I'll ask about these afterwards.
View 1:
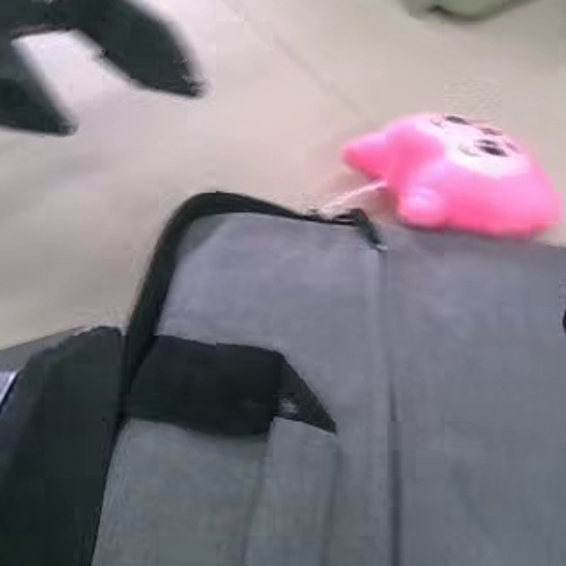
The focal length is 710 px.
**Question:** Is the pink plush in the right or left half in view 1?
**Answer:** right

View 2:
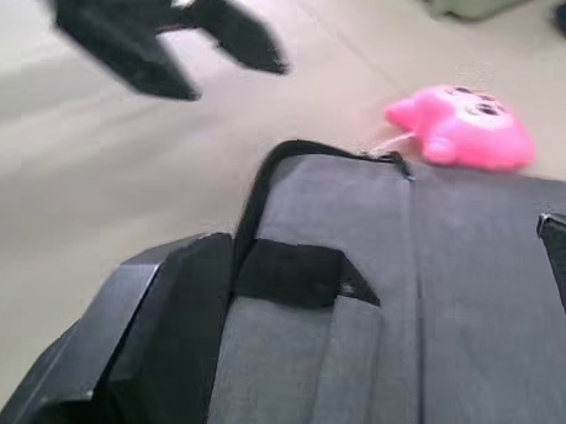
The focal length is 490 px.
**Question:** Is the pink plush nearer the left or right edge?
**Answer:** right

